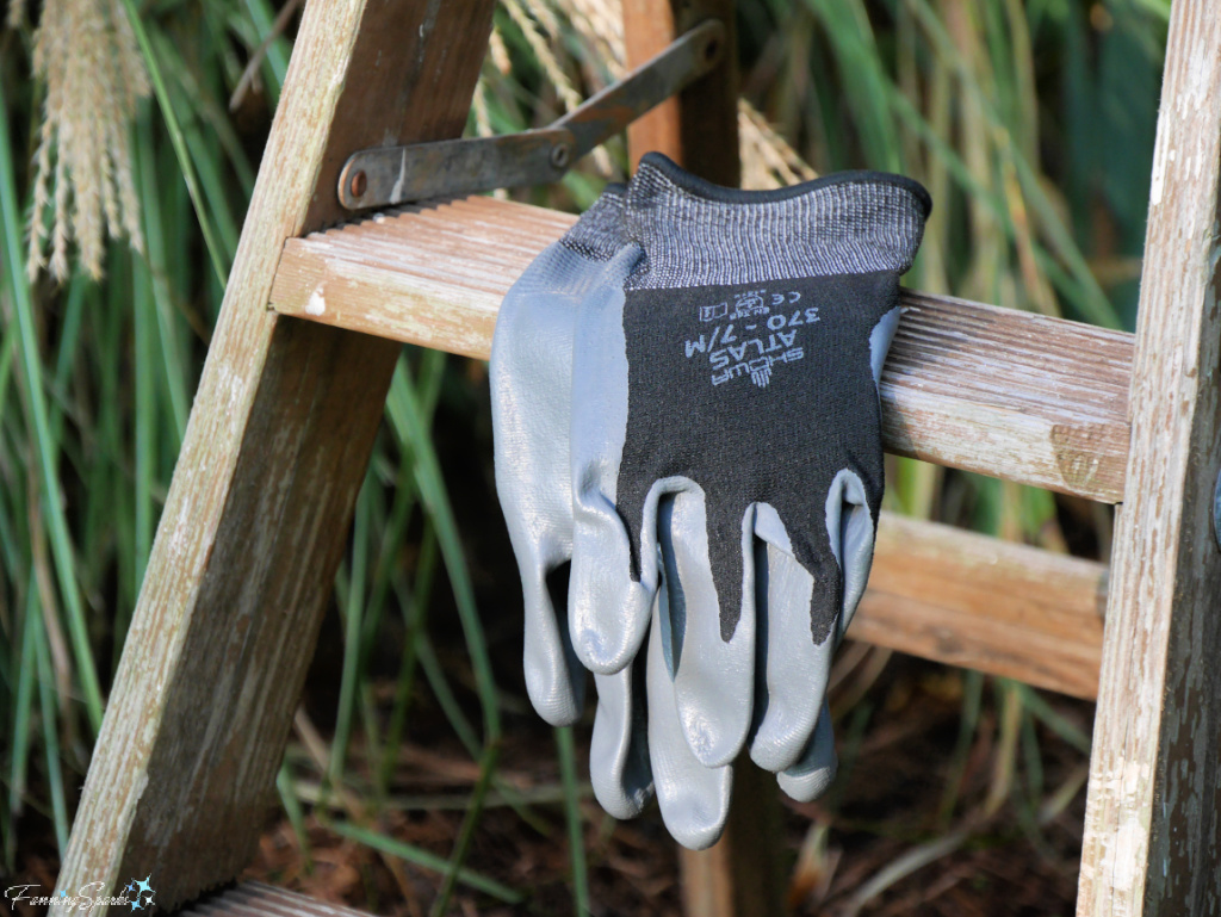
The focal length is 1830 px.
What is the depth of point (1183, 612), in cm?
59.3
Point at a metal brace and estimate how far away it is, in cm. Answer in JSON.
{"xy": [526, 148], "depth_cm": 84.1}
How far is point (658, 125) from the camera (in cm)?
96.9
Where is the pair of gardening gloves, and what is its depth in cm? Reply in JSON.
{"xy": [701, 471], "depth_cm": 62.8}
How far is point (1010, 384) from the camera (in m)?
0.627
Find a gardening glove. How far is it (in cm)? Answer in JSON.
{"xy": [550, 543], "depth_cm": 66.2}
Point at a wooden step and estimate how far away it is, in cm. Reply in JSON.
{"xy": [929, 367], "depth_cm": 63.9}
